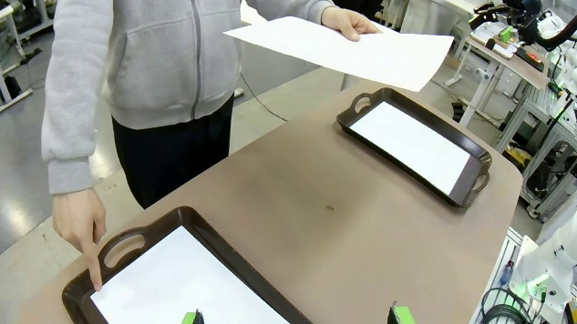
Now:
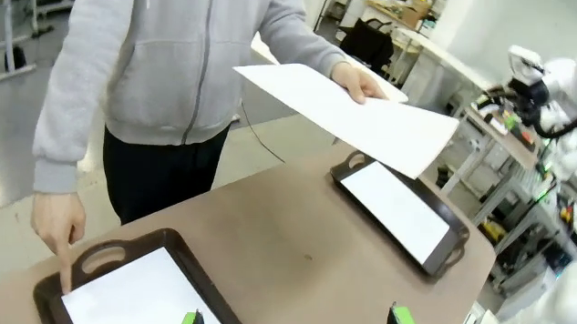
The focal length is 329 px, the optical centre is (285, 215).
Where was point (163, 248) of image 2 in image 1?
[181, 227]
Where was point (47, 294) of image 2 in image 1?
[76, 297]
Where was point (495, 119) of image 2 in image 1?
[498, 44]
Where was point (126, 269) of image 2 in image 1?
[148, 256]
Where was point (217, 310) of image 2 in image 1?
[244, 277]
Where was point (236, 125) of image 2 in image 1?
[241, 99]
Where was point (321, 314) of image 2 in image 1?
[352, 262]
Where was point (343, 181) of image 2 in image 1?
[352, 127]
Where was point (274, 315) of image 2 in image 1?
[304, 271]
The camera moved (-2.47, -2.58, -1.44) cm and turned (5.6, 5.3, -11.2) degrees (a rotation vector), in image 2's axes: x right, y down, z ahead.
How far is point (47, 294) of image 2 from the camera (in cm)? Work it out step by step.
Match in image 1: (76, 297)
Lens distortion: too large to triangulate
Estimated depth ≈ 43.0 cm
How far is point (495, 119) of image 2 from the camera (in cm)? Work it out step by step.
Match in image 1: (498, 44)
Lens distortion: too large to triangulate
Estimated depth ≈ 189.9 cm
